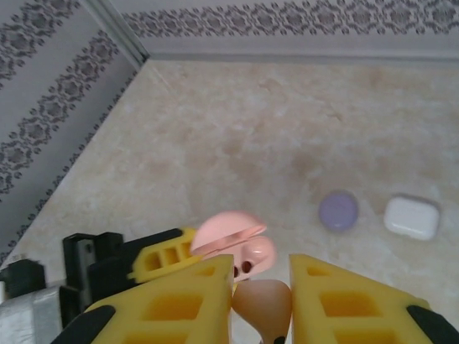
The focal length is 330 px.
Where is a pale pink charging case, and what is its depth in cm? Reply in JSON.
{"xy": [231, 232], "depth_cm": 19.2}
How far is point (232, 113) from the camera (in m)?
0.614
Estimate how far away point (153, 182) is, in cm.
58.4
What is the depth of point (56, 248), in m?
0.573
